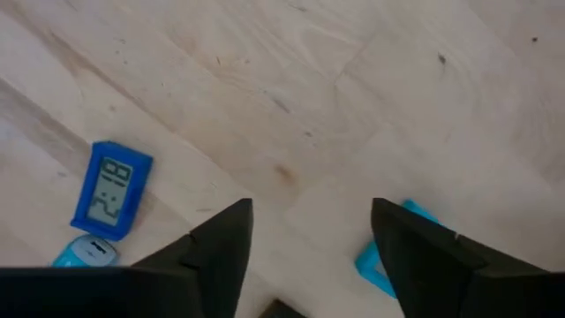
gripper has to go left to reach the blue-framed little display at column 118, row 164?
yes
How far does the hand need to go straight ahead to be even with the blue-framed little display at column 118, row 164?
83 mm
